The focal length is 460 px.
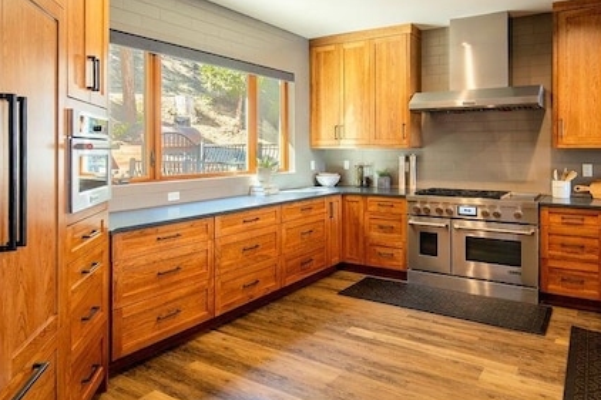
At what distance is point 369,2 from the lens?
12.5ft

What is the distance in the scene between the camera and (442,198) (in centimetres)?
412

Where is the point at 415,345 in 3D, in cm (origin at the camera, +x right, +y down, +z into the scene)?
(77, 95, 305)

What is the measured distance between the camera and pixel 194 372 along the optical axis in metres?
2.82

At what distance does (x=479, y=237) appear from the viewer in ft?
13.1

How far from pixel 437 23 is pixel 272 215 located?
256cm

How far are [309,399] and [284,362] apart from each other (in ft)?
1.48

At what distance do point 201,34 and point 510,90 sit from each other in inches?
109

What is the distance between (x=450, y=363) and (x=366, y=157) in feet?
9.46

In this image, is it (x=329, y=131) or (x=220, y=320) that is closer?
(x=220, y=320)

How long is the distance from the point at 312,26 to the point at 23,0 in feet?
11.5

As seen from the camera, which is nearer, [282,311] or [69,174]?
[69,174]

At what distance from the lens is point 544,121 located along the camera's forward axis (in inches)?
162

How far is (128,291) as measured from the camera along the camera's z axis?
281 cm

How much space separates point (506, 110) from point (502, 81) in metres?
0.34

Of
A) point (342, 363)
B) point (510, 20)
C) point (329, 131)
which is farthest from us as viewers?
point (329, 131)

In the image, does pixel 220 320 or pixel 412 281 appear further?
pixel 412 281

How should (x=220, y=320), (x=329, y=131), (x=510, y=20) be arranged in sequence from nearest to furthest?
(x=220, y=320) < (x=510, y=20) < (x=329, y=131)

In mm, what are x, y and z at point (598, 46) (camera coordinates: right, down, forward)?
(2470, -1270, 3498)

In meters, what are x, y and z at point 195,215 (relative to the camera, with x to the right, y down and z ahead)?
(-0.70, 0.10, 3.17)

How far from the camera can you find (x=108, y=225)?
108 inches

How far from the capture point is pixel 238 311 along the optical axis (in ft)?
12.0

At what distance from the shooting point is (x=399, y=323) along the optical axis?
135 inches
